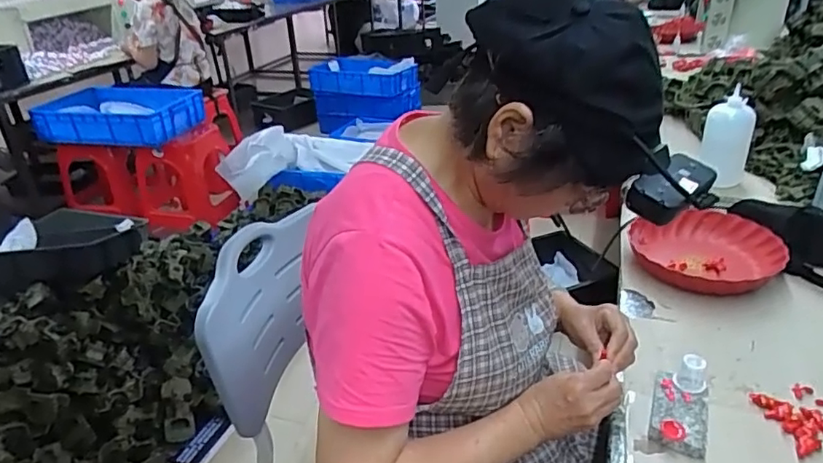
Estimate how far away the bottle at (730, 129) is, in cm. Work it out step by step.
Opposite edges: (740, 83), (715, 188)
Actual size ~ 23.8 cm
Size in the image = sqrt((740 - 715)**2 + (188 - 83)**2) = 108 px
Focal length ~ 570 px
Distance from the camera = focal length * actual size / size in the image = 570 * 23.8 / 108 = 125.6 cm
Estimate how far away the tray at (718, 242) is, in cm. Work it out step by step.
Opposite edges: (631, 249), (789, 250)
Actual size ~ 27.6 cm
Size in the image = sqrt((789 - 631)**2 + (250 - 249)**2) = 158 px
Distance from the camera = focal length * actual size / size in the image = 570 * 27.6 / 158 = 99.6 cm
